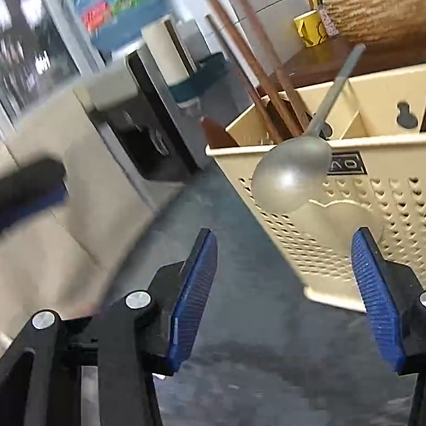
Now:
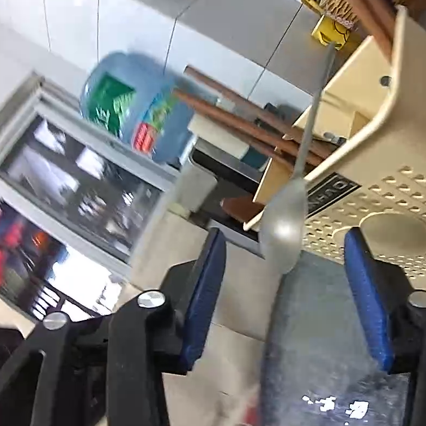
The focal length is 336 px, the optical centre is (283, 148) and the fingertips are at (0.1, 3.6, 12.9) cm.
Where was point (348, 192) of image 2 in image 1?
[351, 173]
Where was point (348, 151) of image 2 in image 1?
[386, 143]
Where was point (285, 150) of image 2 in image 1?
[271, 104]
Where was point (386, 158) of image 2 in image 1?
[409, 164]
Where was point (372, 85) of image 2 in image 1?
[387, 102]
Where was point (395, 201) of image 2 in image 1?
[380, 201]
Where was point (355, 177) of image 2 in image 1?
[370, 165]
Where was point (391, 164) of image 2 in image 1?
[408, 171]
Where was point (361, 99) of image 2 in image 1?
[370, 107]
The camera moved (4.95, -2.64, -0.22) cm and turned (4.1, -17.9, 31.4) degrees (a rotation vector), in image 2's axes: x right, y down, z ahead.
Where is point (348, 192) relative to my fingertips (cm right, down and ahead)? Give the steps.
Same point in image 1: (351, 173)
Lens distortion: small
Corrected for the turn = (351, 173) rotated by (-4.1, 17.9, -31.4) degrees = (477, 126)
Parallax in x = 477 - 348 = 129 px
Pixels from centre = 477 - 283 = 194 px
Depth = (focal length · move right - pixels from centre · move ahead) / parallax = (336 · 4.95 - 194 · (-0.22)) / 129 = (1663.2 - (-42.68)) / 129 = 1705.88 / 129 = 13.2 cm
Right of the camera = (x - centre x) · depth / focal length = (348 - 283) · 13.2 / 336 = 2.6 cm
Down from the camera = (y - centre y) · depth / focal length = (192 - 148) · 13.2 / 336 = 1.7 cm
From the fingertips = (right, down, depth) - fingertips = (2.6, 1.7, 13.2) - (0.1, 3.6, 12.9) = (2.5, -1.9, 0.3) cm
Between the fingers? maybe
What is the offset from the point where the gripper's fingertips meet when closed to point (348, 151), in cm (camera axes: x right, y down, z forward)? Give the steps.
Same point in image 1: (386, 143)
Lens distortion: small
Corrected for the turn = (386, 143) rotated by (-4.1, 17.9, -31.4) degrees = (496, 75)
Parallax in x = 496 - 348 = 148 px
Pixels from centre = 496 - 283 = 213 px
Depth = (focal length · move right - pixels from centre · move ahead) / parallax = (336 · 4.95 - 213 · (-0.22)) / 148 = (1663.2 - (-46.86)) / 148 = 1710.06 / 148 = 11.6 cm
Right of the camera = (x - centre x) · depth / focal length = (348 - 283) · 11.6 / 336 = 2.2 cm
Down from the camera = (y - centre y) · depth / focal length = (151 - 148) · 11.6 / 336 = 0.1 cm
From the fingertips = (right, down, depth) - fingertips = (2.2, 0.1, 11.6) - (0.1, 3.6, 12.9) = (2.1, -3.5, -1.3) cm
Between the fingers? no
